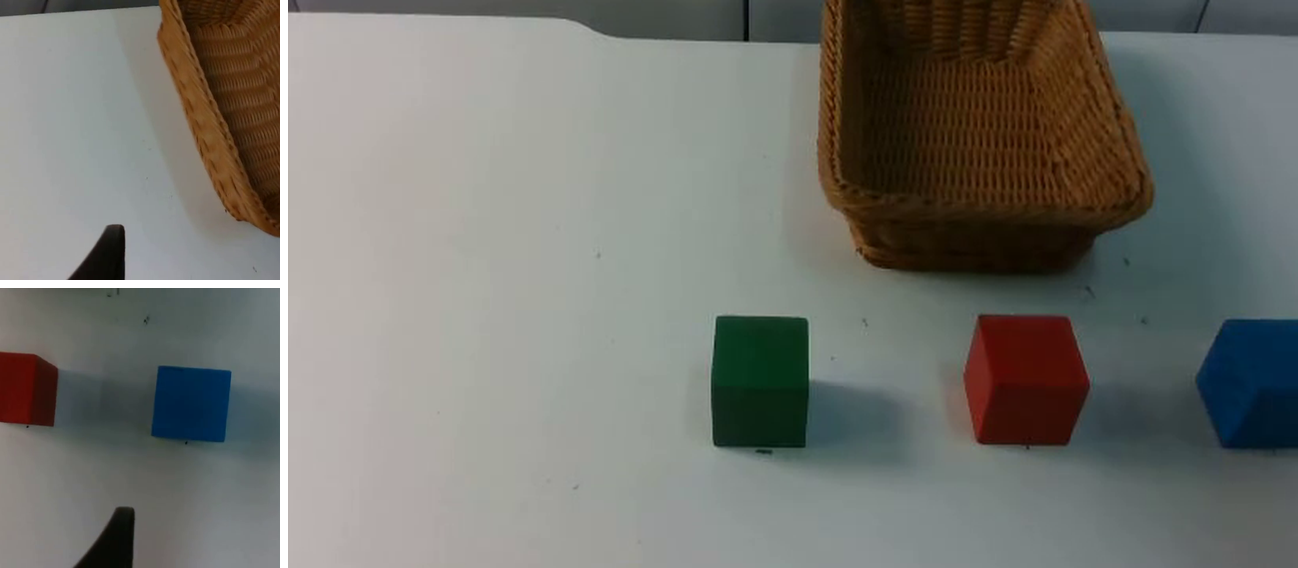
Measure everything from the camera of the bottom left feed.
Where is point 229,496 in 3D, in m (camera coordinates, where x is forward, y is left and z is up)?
(0.287, -0.072, -0.056)

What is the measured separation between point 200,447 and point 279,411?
6.9 cm

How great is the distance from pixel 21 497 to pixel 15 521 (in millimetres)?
20

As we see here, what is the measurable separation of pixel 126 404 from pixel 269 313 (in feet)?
0.449

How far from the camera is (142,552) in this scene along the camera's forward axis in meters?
0.290

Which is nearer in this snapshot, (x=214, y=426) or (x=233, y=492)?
(x=214, y=426)

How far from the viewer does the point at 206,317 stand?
0.966ft

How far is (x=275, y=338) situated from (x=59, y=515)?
0.229 meters

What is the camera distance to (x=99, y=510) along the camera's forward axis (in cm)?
29.4

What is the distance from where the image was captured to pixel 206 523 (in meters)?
0.287

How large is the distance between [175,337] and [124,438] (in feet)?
0.307

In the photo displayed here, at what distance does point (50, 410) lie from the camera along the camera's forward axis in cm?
28.9

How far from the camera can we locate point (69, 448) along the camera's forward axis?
29.9 centimetres

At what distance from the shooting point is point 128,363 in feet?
0.978

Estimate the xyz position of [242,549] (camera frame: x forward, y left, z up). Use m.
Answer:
(0.285, -0.082, -0.098)

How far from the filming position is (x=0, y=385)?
0.827 feet

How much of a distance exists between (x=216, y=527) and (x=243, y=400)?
0.346 ft

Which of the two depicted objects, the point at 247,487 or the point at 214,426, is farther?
the point at 247,487

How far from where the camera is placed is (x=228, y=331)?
0.960 feet

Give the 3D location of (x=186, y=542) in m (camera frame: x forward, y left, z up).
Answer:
(0.288, -0.038, -0.093)

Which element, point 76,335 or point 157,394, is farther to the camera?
point 76,335
